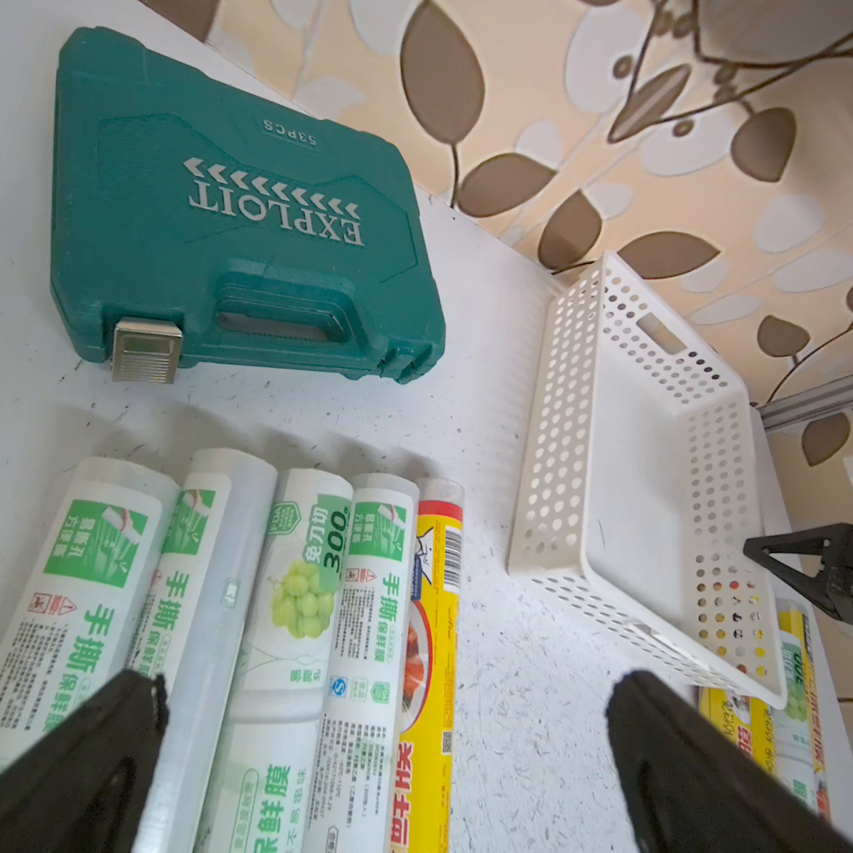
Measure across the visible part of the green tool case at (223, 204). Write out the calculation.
True size: about 24.3 cm
Opposite edges: (53, 204), (417, 206)
Size in the image = sqrt((417 - 53)^2 + (206 - 204)^2) = 364 px
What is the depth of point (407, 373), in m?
0.368
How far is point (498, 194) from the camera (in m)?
0.520
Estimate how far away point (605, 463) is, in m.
0.506
